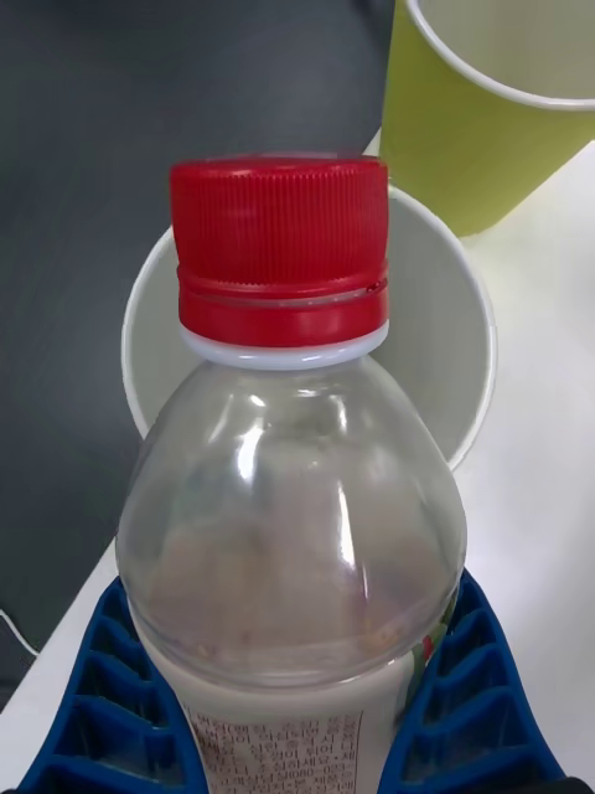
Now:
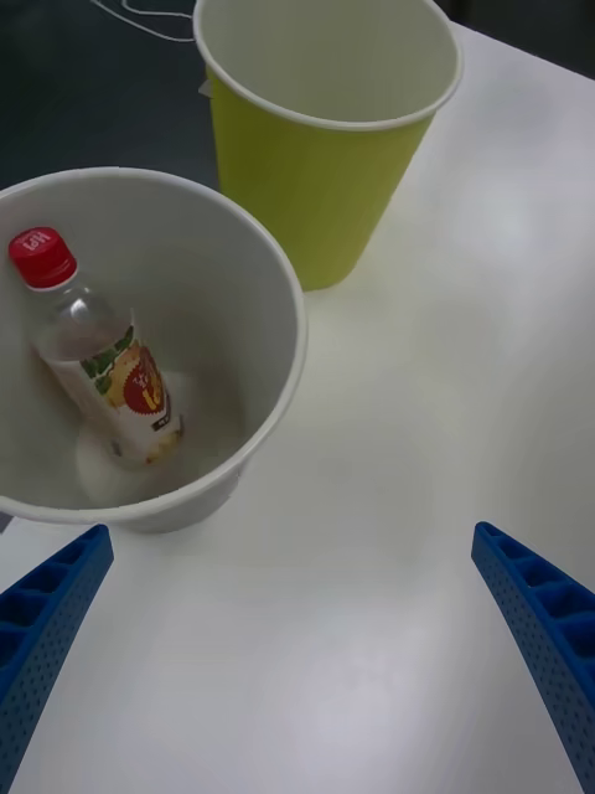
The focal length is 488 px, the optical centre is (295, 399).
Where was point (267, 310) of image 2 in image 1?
[442, 315]
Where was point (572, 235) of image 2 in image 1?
out of view
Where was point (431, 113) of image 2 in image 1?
out of view
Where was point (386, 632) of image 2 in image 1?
[488, 580]
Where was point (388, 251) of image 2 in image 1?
[550, 188]
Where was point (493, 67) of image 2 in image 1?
out of view
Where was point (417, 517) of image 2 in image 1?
[534, 483]
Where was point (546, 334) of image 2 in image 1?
out of view
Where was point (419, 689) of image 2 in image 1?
[511, 630]
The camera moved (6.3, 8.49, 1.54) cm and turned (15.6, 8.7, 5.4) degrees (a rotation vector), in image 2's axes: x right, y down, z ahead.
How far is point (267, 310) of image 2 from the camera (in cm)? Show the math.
Same point in image 1: (442, 315)
Lens distortion: small
Corrected for the turn = (442, 315) rotated by (-15.6, -8.7, -5.4) degrees = (361, 440)
Disparity in y = 440 - 310 = 130 px
Pixels from centre = 440 - 399 = 41 px
Depth = (focal length × move down - pixels from centre × move ahead) / disparity = (488 × 8.49 - 41 × 1.54) / 130 = (4143.12 - 63.14) / 130 = 4079.98 / 130 = 31.4 cm
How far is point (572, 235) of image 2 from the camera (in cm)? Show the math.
Same point in image 1: out of view, so can't triangulate
Depth ≈ 64.4 cm
